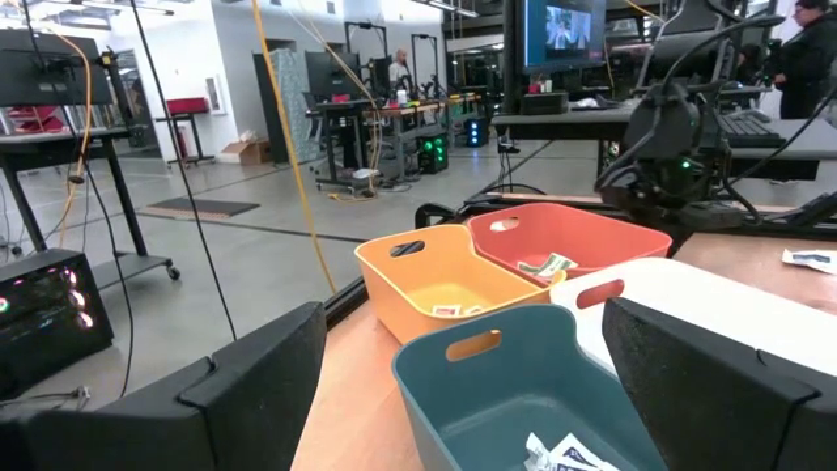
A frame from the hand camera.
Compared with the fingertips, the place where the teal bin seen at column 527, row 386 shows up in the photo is lower.
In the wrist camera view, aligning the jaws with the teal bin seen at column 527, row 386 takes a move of 7.4 centimeters right and 17.2 centimeters down.
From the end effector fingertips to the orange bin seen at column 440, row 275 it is 43.4 centimeters.
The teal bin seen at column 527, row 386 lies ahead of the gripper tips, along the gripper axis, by 18.4 centimeters.
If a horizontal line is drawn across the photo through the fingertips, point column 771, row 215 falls above it.
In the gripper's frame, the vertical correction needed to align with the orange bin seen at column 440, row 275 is 17.3 centimeters down.
